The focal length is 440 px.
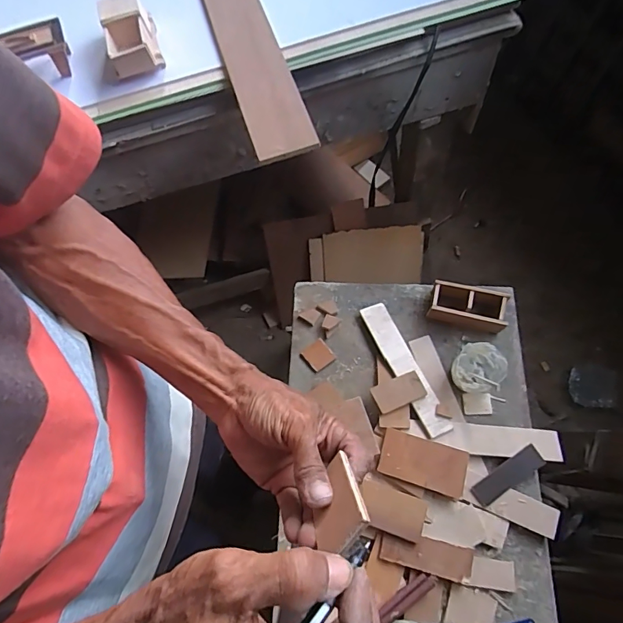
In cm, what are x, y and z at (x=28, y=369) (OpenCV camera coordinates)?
(-15.6, 3.2, 24.3)

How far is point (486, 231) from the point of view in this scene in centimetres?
140.9

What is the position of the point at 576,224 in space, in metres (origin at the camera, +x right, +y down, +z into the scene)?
(0.854, -0.278, 1.415)

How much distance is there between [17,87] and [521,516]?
0.653 metres

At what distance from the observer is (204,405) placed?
0.343 meters

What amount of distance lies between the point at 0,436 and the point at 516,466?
1.897 ft

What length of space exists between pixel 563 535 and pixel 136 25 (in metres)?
1.283

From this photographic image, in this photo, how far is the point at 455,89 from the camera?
2.707 feet

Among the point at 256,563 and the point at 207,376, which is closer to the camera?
the point at 256,563

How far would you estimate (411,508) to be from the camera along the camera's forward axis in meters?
0.555

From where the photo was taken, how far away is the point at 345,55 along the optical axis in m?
0.709

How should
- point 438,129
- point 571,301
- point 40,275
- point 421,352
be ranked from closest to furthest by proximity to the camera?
point 40,275 → point 421,352 → point 438,129 → point 571,301

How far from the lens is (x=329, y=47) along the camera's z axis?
689 millimetres

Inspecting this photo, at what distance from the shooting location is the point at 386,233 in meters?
1.136

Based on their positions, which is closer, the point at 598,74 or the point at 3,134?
the point at 3,134

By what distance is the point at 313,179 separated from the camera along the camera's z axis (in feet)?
4.716

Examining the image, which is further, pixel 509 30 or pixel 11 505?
pixel 509 30

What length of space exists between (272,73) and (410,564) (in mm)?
689

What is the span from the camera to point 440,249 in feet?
4.523

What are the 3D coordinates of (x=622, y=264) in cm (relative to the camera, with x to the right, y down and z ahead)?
(95.3, -14.2, 134.1)

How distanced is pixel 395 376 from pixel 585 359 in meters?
0.845

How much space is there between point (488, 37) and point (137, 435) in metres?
0.808

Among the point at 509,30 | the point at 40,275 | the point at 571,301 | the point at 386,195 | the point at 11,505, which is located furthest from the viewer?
the point at 386,195
